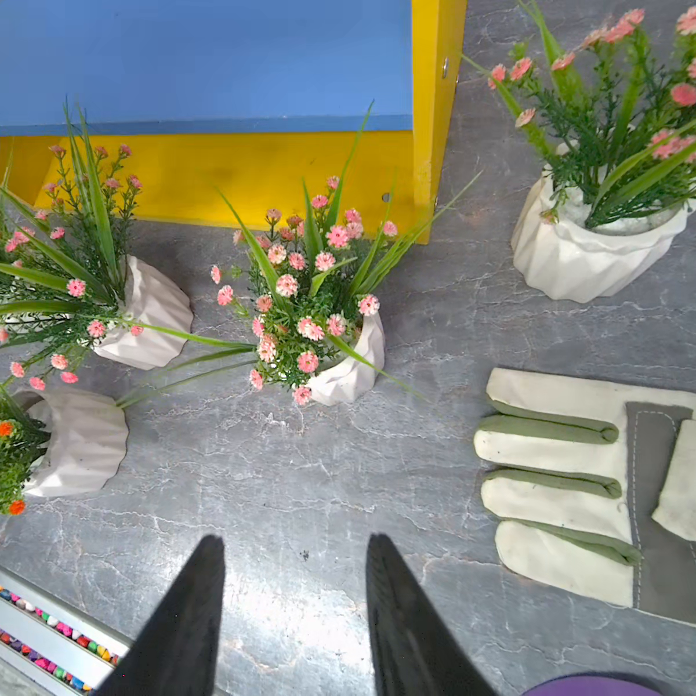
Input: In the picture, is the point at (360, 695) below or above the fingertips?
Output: below
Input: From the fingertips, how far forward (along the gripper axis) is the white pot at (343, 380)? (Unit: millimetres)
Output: 166
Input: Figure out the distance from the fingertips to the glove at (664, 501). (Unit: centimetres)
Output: 28.6
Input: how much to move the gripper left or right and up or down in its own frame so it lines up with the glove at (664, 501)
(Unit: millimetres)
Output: right: 236, down: 110
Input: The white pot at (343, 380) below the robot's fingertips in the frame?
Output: no
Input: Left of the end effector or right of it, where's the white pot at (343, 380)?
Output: right
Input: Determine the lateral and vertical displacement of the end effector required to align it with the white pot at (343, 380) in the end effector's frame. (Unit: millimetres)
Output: right: 35, down: 56
